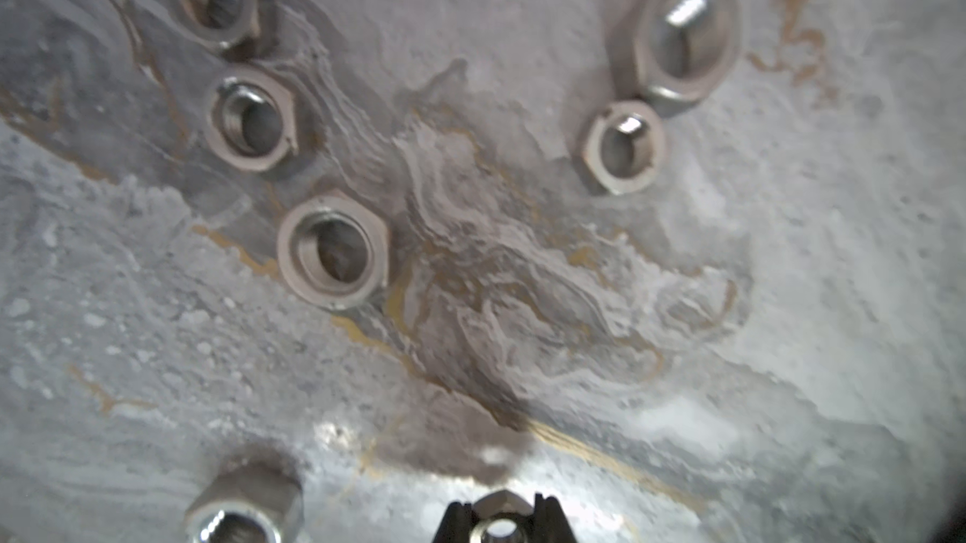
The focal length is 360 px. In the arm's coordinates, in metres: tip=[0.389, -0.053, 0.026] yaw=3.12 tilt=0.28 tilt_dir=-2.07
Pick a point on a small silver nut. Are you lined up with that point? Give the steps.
Small silver nut: pixel (498, 540)
Spot straight below the gripper: (501, 511)
Offset right in the picture ≈ -0.002 m
Offset up in the picture ≈ -0.007 m
Picture right, in the arm's axes = (cos(yaw), sin(yaw)) = (cos(3.12), sin(3.12)) = (-1.000, 0.022)
Picture up, in the arm's axes = (-sin(yaw), cos(yaw)) = (-0.022, -1.000)
Move = offset right · picture right + offset up · picture up = -0.002 · (-1.000, 0.022) + (-0.007) · (-0.022, -1.000) = (0.002, 0.007) m
New position = tip + move = (0.389, -0.053) + (0.002, 0.007) = (0.391, -0.046) m
Length of the move = √(0.002² + 0.007²) = 0.007 m
Lined up (within 0.02 m)? 0.007 < 0.02, so yes
